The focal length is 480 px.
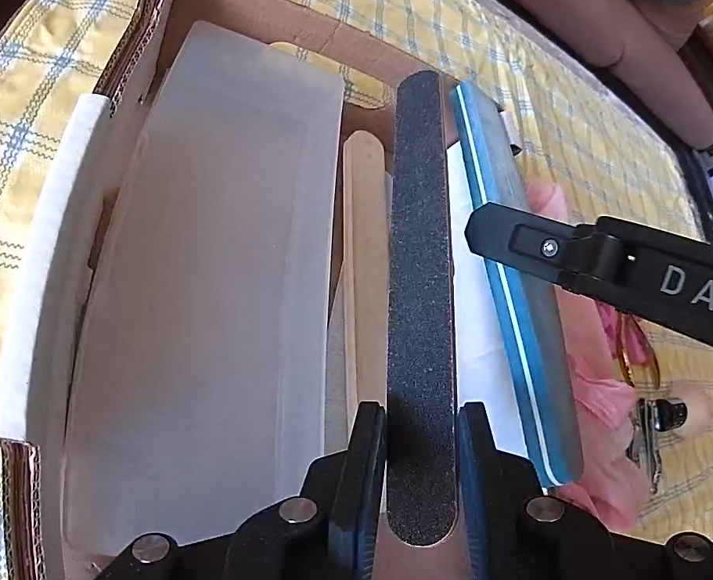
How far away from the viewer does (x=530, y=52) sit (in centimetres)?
43.0

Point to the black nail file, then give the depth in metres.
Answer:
[420, 279], 0.137 metres

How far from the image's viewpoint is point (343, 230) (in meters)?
0.208

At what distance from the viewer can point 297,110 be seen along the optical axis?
17.0 centimetres

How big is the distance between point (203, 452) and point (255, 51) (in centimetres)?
14.5

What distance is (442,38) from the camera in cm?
34.3

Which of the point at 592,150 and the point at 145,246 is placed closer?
the point at 145,246

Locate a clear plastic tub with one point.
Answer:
(210, 293)

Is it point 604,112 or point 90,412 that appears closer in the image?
point 90,412

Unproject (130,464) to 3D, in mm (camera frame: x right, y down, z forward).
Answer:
(-55, 40, 101)

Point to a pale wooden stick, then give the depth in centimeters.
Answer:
(361, 230), 20.6 centimeters

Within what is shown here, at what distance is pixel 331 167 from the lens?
169 millimetres

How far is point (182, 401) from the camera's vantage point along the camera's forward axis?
0.370 ft

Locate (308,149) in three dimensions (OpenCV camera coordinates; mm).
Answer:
(-18, -49, 166)

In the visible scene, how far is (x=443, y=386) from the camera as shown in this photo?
4.79 inches

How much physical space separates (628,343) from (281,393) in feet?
0.982

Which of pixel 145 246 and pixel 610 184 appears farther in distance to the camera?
pixel 610 184

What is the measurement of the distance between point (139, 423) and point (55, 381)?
0.023 metres

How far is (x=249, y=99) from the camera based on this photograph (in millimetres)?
160

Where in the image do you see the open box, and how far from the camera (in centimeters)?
(30, 293), 8.7 centimeters

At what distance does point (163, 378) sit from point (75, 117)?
72mm
